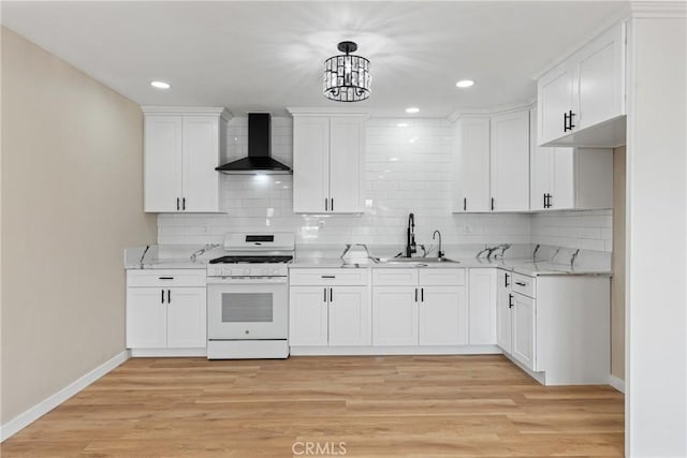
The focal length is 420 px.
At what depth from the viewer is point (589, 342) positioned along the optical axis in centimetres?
344

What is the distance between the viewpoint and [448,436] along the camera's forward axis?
8.65 ft

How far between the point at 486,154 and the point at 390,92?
1.32 m

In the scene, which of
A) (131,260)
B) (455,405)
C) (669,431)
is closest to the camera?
(669,431)

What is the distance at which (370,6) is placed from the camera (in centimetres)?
236

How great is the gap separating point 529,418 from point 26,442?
10.5 feet

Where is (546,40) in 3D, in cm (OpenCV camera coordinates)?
(133, -124, 277)

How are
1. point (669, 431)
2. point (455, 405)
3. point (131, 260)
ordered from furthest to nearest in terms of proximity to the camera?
point (131, 260) > point (455, 405) > point (669, 431)

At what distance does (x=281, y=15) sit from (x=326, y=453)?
8.39 ft

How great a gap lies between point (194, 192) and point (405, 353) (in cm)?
273

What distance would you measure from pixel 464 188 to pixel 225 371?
2.98 metres

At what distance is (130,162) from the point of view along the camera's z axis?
416 cm

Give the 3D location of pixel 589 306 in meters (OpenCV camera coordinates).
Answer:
(2.00, 0.63, 3.43)

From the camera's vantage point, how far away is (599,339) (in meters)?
3.44

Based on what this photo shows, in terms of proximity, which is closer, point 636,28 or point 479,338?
point 636,28

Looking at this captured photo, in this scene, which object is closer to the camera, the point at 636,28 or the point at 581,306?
the point at 636,28

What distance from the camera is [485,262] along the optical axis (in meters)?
4.40

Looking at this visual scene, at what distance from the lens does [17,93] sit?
8.90 ft

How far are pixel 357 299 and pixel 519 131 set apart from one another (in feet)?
7.70

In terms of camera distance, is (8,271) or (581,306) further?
(581,306)

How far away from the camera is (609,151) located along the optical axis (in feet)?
11.6

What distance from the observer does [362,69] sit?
2.78 m

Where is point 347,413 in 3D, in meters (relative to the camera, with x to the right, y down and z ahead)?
(0.03, 1.29, 2.95)
